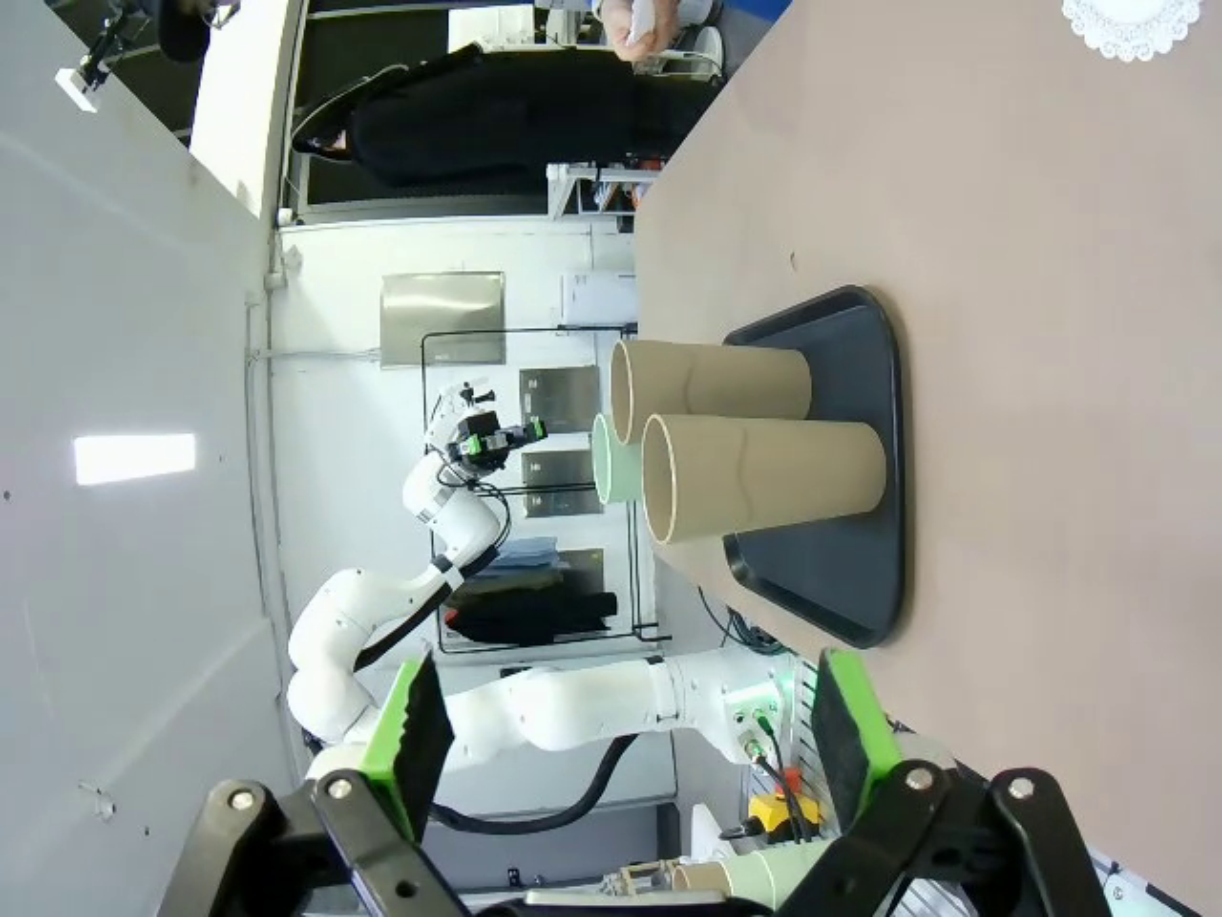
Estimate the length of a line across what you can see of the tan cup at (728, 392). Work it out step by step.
Physical size ≈ 16.8 cm
Endpoints: (611, 392), (810, 392)
Size in pixels = 810 − 611 = 199 px
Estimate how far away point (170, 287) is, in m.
2.569
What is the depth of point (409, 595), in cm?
105.5
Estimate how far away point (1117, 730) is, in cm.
25.4
